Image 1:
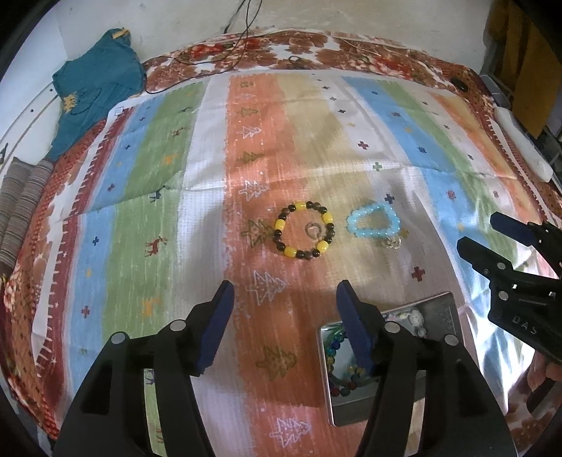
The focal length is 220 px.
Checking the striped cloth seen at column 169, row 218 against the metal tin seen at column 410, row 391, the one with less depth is the metal tin.
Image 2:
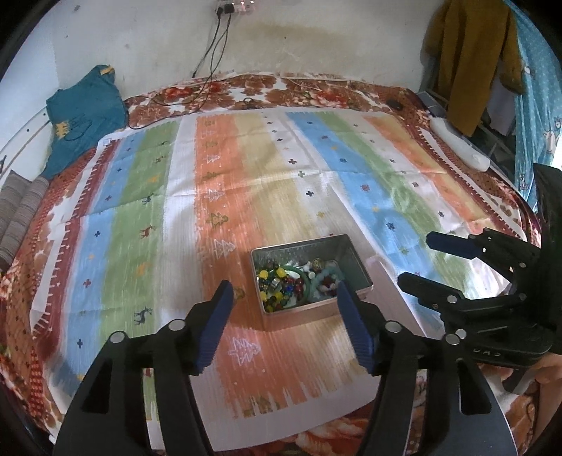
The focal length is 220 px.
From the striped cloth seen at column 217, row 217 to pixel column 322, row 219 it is 194 millimetres.
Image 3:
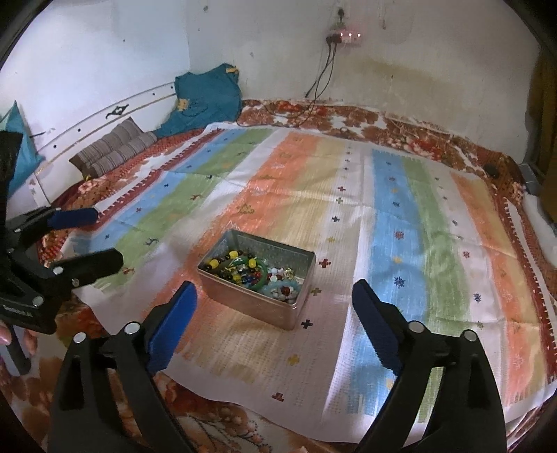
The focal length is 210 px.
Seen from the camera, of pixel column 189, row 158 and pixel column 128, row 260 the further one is pixel column 189, row 158.
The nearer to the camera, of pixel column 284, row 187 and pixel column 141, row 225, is pixel column 141, row 225.
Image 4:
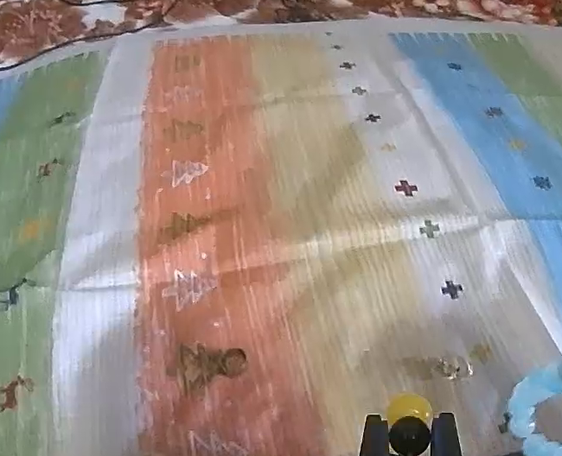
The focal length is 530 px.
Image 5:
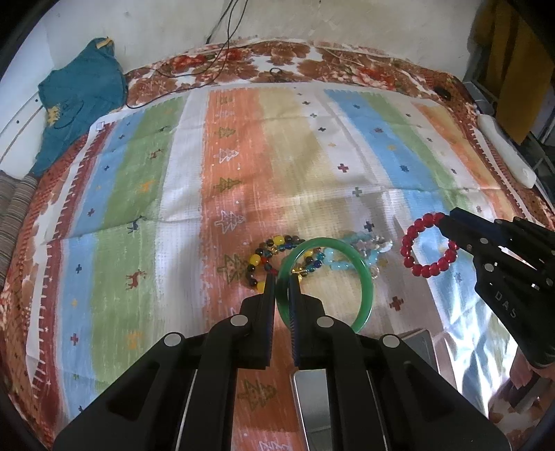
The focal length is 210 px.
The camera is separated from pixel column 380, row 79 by 579 millimetres.
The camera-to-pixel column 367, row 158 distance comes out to 354 millimetres.
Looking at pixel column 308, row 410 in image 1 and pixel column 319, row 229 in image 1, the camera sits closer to pixel column 308, row 410 in image 1.
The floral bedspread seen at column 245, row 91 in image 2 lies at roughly 770 millimetres from the camera.
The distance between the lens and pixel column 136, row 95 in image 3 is 792 millimetres.
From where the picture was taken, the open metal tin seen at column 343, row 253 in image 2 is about 315 millimetres away.
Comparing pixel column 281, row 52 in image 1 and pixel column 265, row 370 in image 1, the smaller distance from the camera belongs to pixel column 265, row 370 in image 1.
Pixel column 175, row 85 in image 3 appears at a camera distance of 988 millimetres.
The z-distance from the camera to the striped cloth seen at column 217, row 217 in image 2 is 378 millimetres.
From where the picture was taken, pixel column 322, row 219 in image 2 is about 400 millimetres away.
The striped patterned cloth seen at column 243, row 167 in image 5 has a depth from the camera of 329 millimetres.
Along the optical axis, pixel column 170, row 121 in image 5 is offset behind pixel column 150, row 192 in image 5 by 95 millimetres.
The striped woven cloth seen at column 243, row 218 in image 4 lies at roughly 436 millimetres from the camera.
